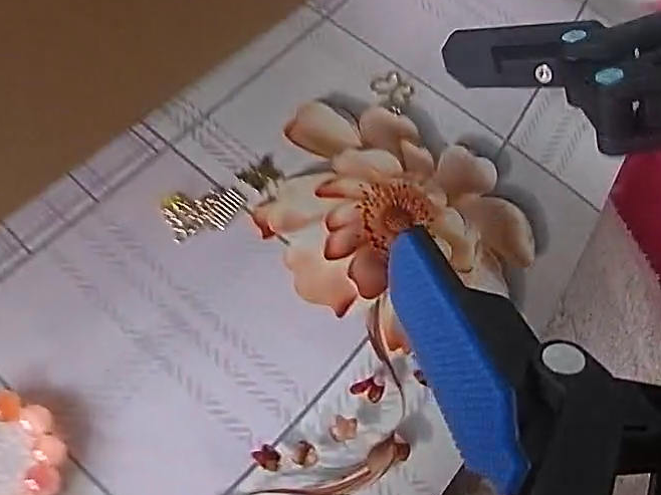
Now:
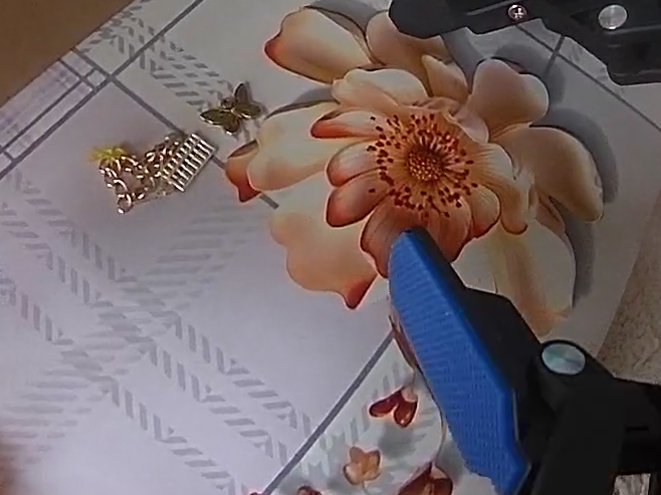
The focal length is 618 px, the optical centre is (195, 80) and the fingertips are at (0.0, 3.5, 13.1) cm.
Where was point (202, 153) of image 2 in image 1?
[236, 203]
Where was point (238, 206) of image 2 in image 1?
[261, 242]
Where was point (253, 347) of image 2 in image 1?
[269, 340]
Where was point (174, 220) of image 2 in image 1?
[215, 249]
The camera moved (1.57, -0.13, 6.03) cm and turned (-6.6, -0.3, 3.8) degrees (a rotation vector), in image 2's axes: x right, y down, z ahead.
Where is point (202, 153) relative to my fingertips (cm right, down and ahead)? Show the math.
In image 1: (236, 203)
Lens distortion: small
Without the rotation = (236, 203) rotated by (6.6, 0.3, -3.8) degrees = (244, 127)
Parallax in x = 244 - 202 = 42 px
Pixels from centre = 244 - 195 = 49 px
Depth = (focal length * move right - pixels from centre * move ahead) / parallax = (618 * 1.57 - 49 * 6.03) / 42 = (970.26 - 295.47) / 42 = 674.79 / 42 = 16.1 cm
Right of the camera = (x - centre x) * depth / focal length = (202 - 195) * 16.1 / 618 = 0.2 cm
Down from the camera = (y - centre y) * depth / focal length = (153 - 80) * 16.1 / 618 = 1.9 cm
From the fingertips = (right, down, depth) - fingertips = (0.2, 1.9, 16.1) - (0.0, 3.5, 13.1) = (0.2, -1.6, 3.0) cm
Between the fingers? no
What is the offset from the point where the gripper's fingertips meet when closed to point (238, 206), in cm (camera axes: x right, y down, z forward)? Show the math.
In image 1: (261, 242)
Lens distortion: too large to triangulate
Depth by eye ~ 14.9 cm
Right of the camera = (x - centre x) * depth / focal length = (238 - 195) * 14.9 / 618 = 1.0 cm
Down from the camera = (y - centre y) * depth / focal length = (206 - 80) * 14.9 / 618 = 3.0 cm
From the fingertips = (right, down, depth) - fingertips = (1.0, 3.0, 14.9) - (0.0, 3.5, 13.1) = (1.0, -0.5, 1.8) cm
Between the fingers? no
